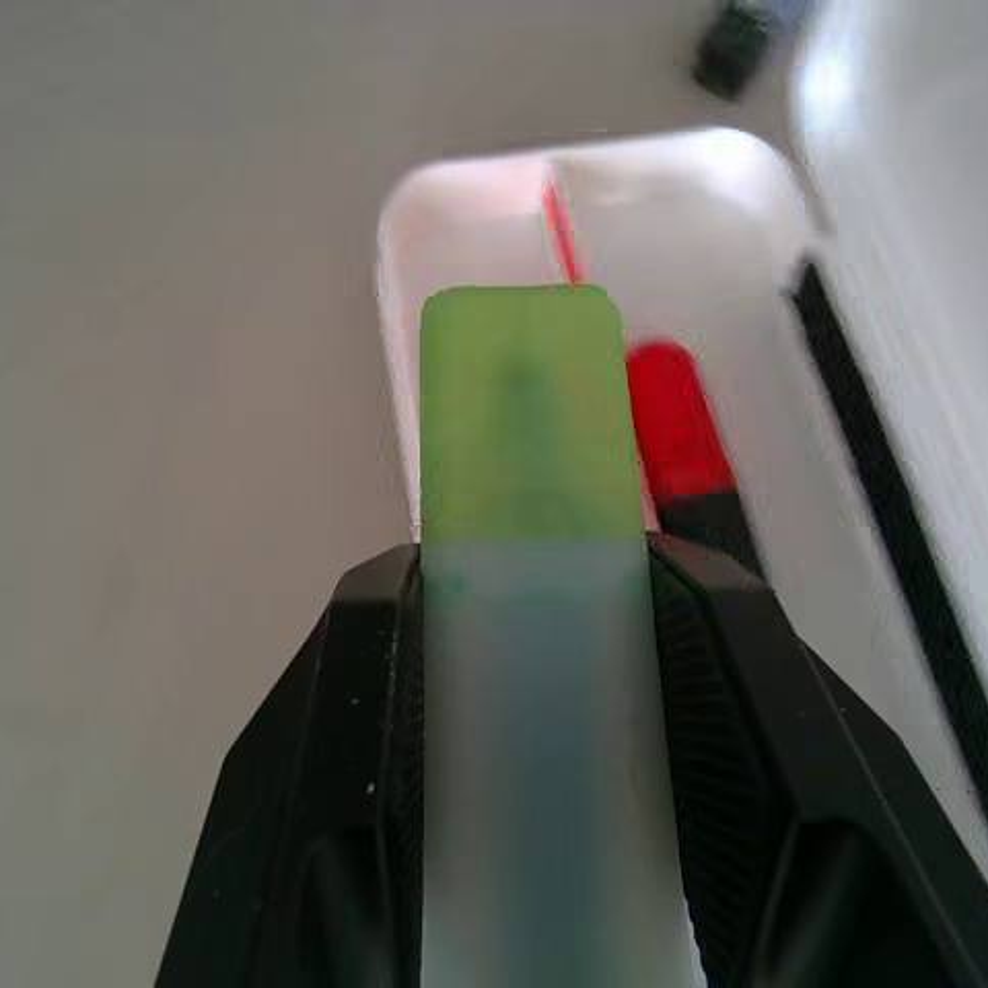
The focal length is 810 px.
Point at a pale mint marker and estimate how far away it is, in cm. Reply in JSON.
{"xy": [550, 828], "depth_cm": 7.8}
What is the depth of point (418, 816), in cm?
7.2
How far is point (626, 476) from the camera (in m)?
0.092
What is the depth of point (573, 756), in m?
0.080
